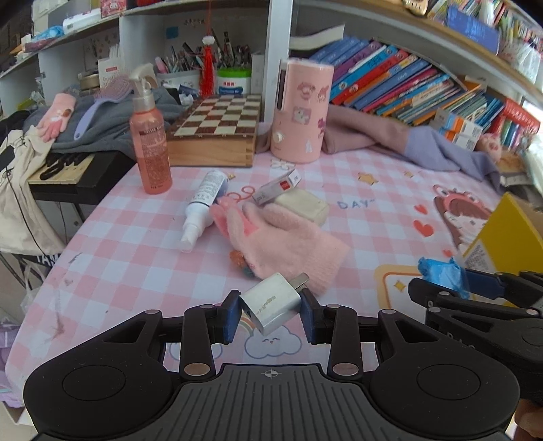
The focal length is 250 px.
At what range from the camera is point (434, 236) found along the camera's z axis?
0.998 feet

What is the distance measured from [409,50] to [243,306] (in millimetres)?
657

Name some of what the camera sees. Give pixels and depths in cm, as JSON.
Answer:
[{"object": "white plug-in charger cube", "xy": [272, 308], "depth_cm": 13.1}]

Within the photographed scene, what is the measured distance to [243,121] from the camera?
1.281 feet

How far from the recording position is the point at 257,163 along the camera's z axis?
0.389 meters

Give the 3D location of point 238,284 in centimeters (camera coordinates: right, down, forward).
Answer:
(-3.2, 4.6, 23.1)

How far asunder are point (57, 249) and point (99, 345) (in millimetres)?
555

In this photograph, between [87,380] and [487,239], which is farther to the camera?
[487,239]

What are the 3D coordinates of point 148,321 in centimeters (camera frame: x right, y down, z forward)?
(-4.6, 3.2, 8.3)

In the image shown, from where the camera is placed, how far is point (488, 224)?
219mm

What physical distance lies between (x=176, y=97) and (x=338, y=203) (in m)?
0.471

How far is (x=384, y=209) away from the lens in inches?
13.15

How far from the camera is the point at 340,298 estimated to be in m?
0.229

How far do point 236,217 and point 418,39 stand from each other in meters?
0.767

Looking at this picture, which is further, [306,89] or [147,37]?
[147,37]

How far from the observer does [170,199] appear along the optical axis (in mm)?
311

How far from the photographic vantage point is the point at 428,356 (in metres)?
0.058

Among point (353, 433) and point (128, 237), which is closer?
point (353, 433)
